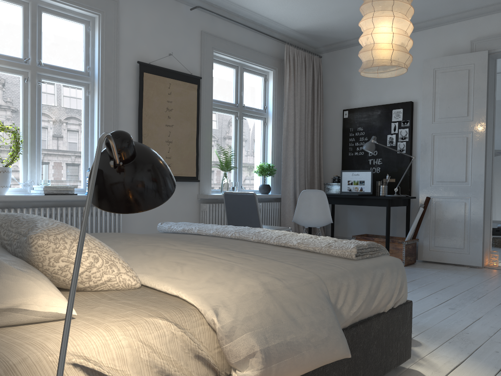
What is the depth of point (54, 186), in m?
3.561
